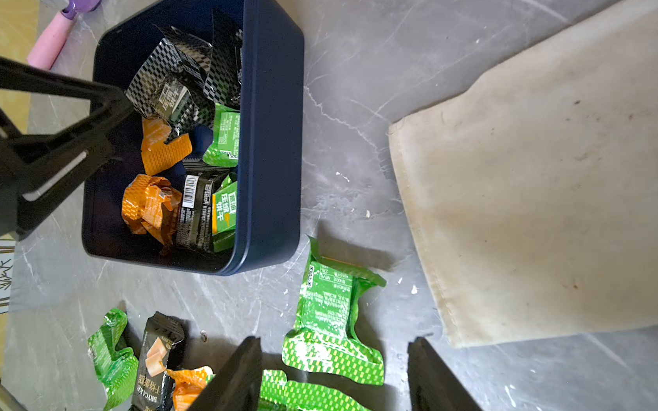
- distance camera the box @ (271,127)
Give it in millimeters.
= 173
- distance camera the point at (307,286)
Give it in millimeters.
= 176
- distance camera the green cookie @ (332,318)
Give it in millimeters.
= 168
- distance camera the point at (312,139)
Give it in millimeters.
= 202
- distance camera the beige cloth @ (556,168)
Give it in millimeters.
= 131
